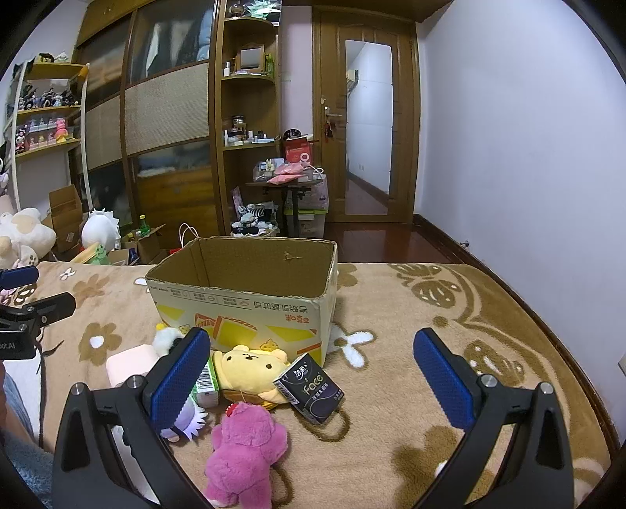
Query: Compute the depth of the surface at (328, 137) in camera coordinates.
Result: 174.1 centimeters.
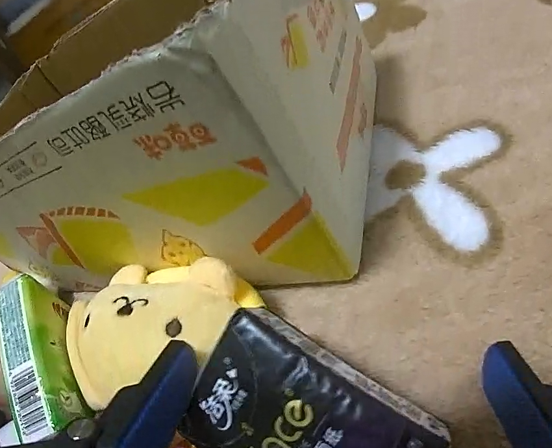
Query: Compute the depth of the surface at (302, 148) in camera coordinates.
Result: 11.5 centimeters.
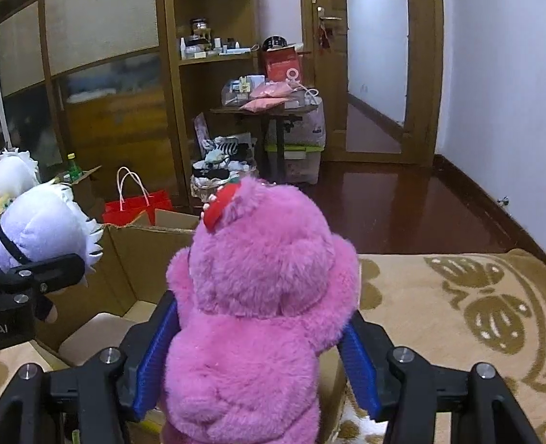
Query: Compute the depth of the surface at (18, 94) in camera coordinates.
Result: 111.6 centimeters.
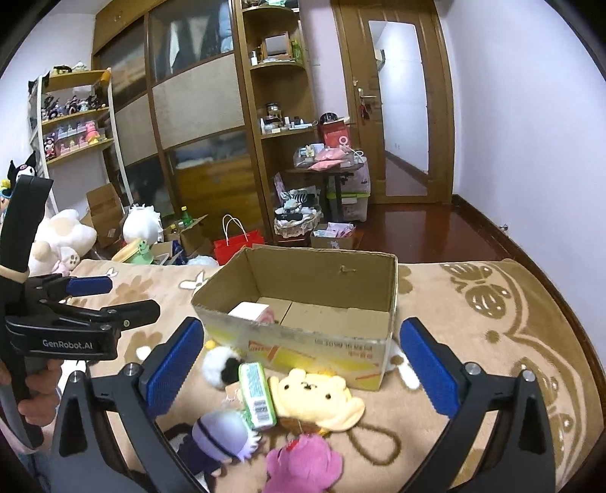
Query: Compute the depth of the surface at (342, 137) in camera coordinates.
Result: 153.1 centimeters.
